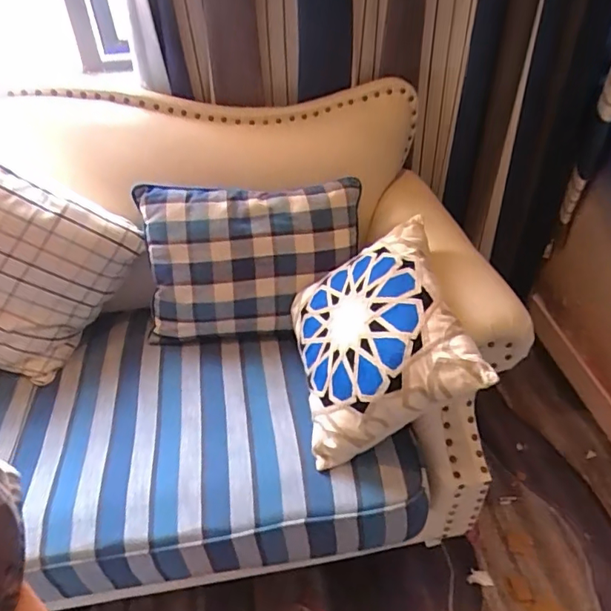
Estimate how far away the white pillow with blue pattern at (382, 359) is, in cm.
101.1
